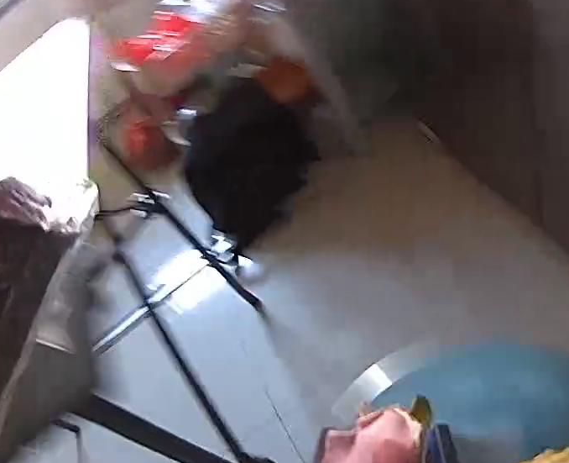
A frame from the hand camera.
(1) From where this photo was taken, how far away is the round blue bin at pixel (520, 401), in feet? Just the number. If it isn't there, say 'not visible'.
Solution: 1.1
